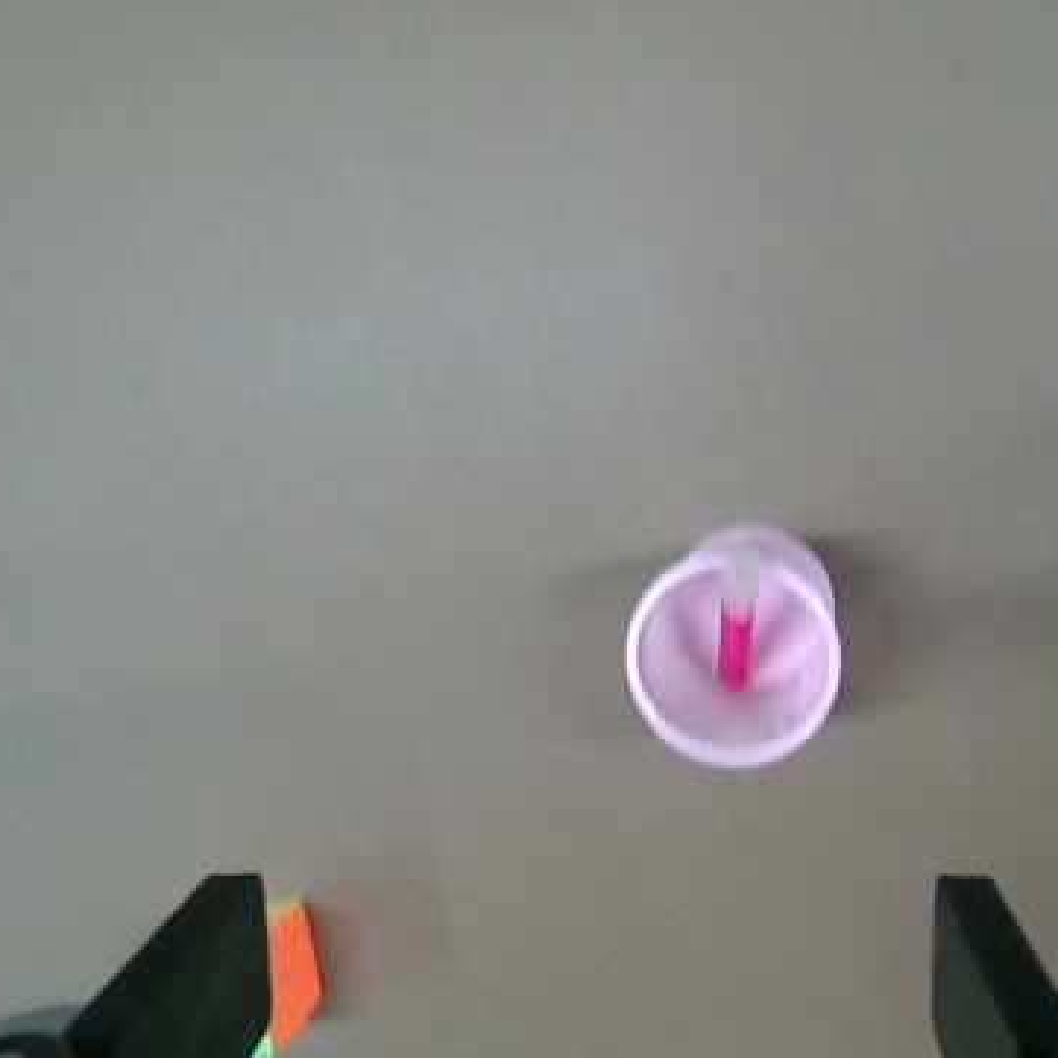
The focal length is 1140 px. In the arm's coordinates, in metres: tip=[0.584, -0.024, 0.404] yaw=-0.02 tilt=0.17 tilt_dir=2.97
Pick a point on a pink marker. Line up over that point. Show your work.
Pink marker: pixel (740, 570)
Going straight down, the gripper lands at: (791, 591)
Gap right in the image ≈ -0.014 m
Gap up in the image ≈ 0.021 m
Image right, in the arm's axes = (cos(yaw), sin(yaw)) = (cos(-0.02), sin(-0.02)) = (1.000, -0.020)
Image up, in the arm's axes = (-sin(yaw), cos(yaw)) = (0.020, 1.000)
Move = gap right × image right + gap up × image up = -0.014 × (1.000, -0.020) + 0.021 × (0.020, 1.000) = (-0.014, 0.021) m
Goal = tip + move = (0.584, -0.024) + (-0.014, 0.021) = (0.570, -0.003) m
Distance to move = √((-0.014)² + 0.021²) = 0.025 m
Lined up already (within 0.02 m)? 0.025 ≥ 0.02, so no
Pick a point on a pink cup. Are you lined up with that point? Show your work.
Pink cup: pixel (719, 725)
Going straight down, the gripper lands at: (791, 591)
Gap right in the image ≈ -0.030 m
Gap up in the image ≈ -0.055 m
Image right, in the arm's axes = (cos(yaw), sin(yaw)) = (cos(-0.02), sin(-0.02)) = (1.000, -0.020)
Image up, in the arm's axes = (-sin(yaw), cos(yaw)) = (0.020, 1.000)
Move = gap right × image right + gap up × image up = -0.030 × (1.000, -0.020) + (-0.055) × (0.020, 1.000) = (-0.031, -0.054) m
Goal = tip + move = (0.584, -0.024) + (-0.031, -0.054) = (0.553, -0.078) m
Distance to move = √((-0.031)² + (-0.054)²) = 0.062 m
Lined up (within 0.02 m)? 0.062 ≥ 0.02, so no
